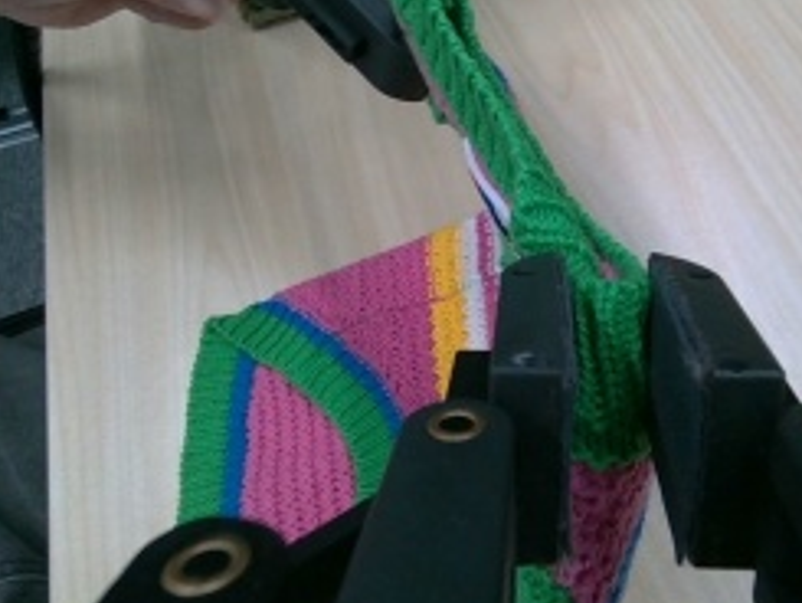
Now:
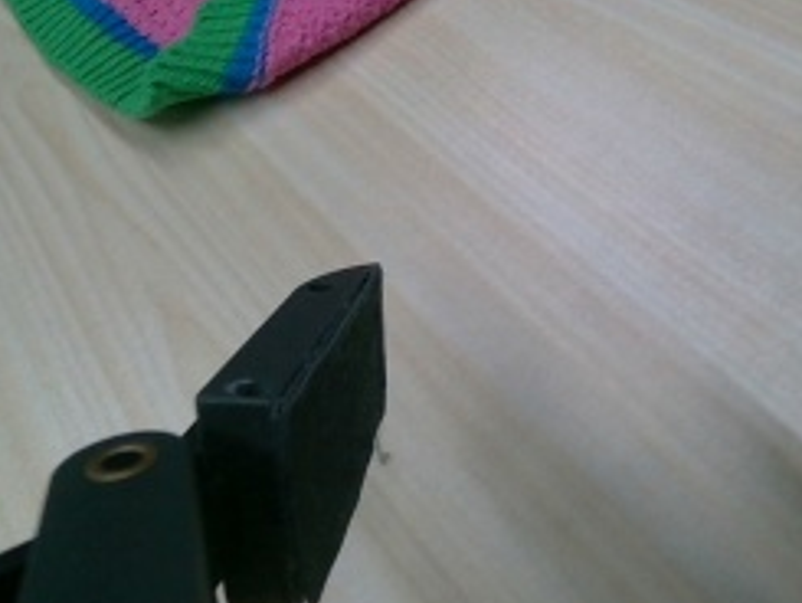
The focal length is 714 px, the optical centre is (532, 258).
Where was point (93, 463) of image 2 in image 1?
on the gripper
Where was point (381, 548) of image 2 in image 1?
out of view
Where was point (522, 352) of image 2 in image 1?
out of view
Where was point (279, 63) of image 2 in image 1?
out of view
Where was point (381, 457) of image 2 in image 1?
out of view
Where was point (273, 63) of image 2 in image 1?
out of view
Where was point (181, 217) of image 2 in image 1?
out of view
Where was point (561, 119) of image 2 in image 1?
out of view
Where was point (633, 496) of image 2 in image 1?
out of view
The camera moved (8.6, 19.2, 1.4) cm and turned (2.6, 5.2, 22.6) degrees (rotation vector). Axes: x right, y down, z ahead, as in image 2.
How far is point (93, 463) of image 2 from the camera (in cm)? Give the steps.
Same point in image 1: it moves with the camera, so can't triangulate
Estimated depth ≈ 6.3 cm
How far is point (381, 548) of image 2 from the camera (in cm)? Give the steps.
Same point in image 1: out of view, so can't triangulate
Estimated depth ≈ 12.3 cm
